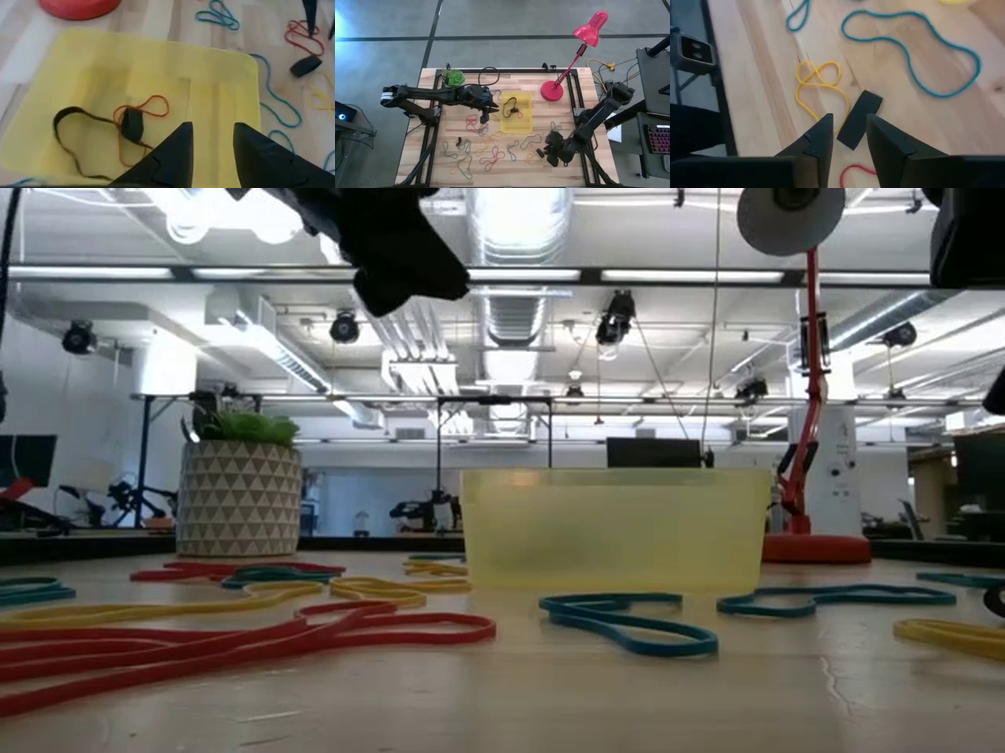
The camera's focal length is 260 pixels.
What distance is point [332, 74] from the camera at in millimeters? Format: JSON
Answer:
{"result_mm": 403}
does point [53, 4] sit closer to the lens than point [228, 185] does
Format: JSON
Answer:
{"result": false}
At what distance from the camera does point [101, 93] appear in millimeters? Format: JSON
Answer:
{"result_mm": 360}
What depth would a depth sensor at the camera report for point [217, 168] in millimeters? Format: JSON
Answer:
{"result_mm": 312}
From where this photo was taken, how far away is point [171, 105] in millimeters? Format: JSON
Answer:
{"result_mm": 356}
Measure how far point [101, 93] and point [311, 66] are from each other. Give it in millimeters. Format: JSON
Answer:
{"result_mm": 326}
